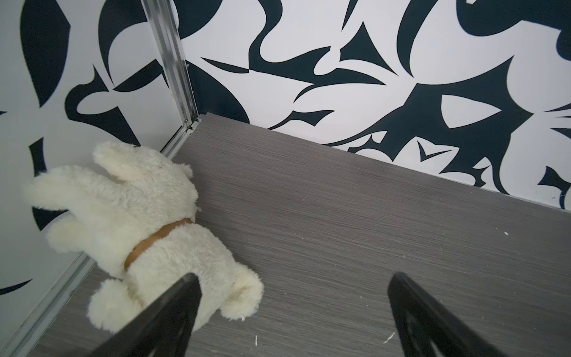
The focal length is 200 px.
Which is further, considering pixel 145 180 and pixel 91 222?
pixel 145 180

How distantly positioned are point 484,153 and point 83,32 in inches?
30.03

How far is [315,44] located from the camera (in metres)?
0.37

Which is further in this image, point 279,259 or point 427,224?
point 427,224

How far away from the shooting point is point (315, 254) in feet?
1.10

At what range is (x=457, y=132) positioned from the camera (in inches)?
17.20

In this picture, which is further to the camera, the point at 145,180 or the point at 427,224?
the point at 427,224

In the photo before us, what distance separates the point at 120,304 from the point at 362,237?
34.3 cm

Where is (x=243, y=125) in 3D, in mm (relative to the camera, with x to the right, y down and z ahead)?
(-116, -110, 495)

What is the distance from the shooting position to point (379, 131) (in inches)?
18.54

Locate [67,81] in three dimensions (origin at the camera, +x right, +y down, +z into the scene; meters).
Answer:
(-0.293, -0.112, 0.261)

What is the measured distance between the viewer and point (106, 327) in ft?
0.57

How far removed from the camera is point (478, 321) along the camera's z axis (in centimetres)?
31.5

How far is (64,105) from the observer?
0.26 m

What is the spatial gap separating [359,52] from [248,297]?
42.0 cm

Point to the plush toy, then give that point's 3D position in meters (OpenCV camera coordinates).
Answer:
(133, 222), at (-0.174, 0.052, 0.221)

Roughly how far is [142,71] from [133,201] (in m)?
0.27

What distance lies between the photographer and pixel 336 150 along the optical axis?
1.615 feet
